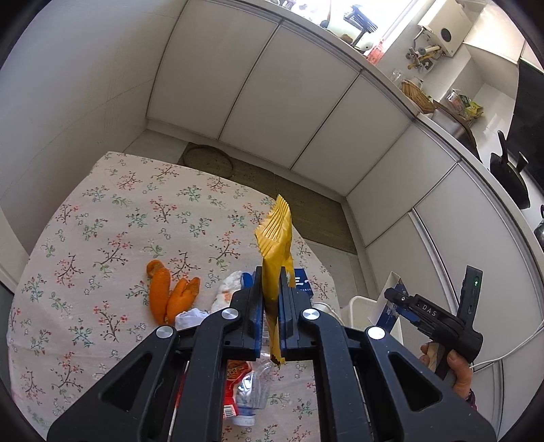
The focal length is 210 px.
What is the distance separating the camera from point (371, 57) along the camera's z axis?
985 mm

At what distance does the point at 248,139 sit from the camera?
0.934 meters

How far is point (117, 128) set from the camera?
0.564 m

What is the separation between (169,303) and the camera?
25.0 centimetres

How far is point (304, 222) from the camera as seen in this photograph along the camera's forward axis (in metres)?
0.992

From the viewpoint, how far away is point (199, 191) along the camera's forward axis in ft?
1.365

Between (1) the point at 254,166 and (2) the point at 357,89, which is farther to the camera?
(1) the point at 254,166

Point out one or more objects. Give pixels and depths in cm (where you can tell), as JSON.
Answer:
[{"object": "red wrapper", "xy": [235, 374], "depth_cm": 19.6}, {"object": "floral table", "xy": [102, 211], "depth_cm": 28.0}, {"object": "bin", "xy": [360, 306], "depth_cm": 48.2}, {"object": "crushed plastic bottle", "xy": [252, 391], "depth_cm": 21.0}, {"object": "yellow snack wrapper", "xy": [276, 238]}, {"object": "white cable", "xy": [510, 350]}]

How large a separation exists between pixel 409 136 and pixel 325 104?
1.550 ft

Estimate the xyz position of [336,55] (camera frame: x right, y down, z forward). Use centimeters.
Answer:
(26.7, -68.5, 62.7)

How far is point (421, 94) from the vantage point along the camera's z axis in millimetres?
733

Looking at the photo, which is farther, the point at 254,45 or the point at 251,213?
the point at 254,45

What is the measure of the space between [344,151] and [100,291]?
108.9 cm

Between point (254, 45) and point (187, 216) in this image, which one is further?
point (254, 45)

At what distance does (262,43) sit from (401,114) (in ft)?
2.398

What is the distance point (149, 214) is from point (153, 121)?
2.600 feet

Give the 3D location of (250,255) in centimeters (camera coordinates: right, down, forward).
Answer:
(-4.0, 6.2, 39.0)

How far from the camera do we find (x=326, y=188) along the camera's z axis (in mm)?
1176
